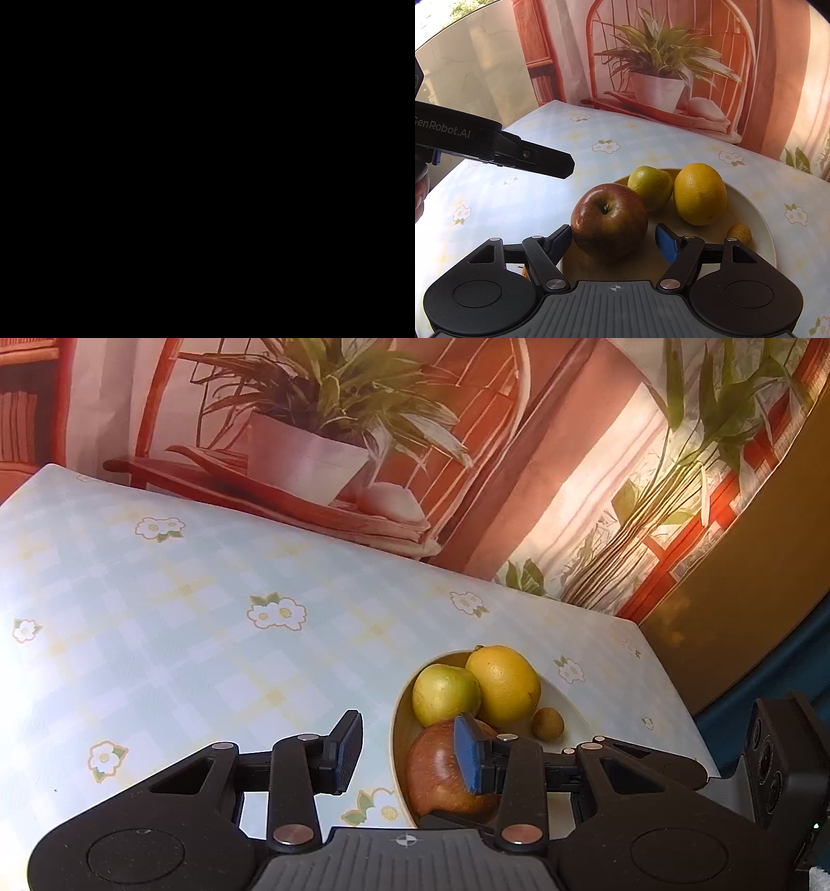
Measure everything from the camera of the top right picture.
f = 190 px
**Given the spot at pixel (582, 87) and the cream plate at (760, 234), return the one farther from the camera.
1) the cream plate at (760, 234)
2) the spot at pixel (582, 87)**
2

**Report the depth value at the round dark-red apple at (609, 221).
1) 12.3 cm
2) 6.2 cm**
1

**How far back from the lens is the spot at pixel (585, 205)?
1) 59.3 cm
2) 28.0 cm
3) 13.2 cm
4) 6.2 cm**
3

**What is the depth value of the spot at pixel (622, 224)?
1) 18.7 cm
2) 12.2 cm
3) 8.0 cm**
2

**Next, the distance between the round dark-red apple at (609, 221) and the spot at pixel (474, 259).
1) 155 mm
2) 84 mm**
2

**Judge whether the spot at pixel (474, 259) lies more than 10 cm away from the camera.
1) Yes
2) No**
2

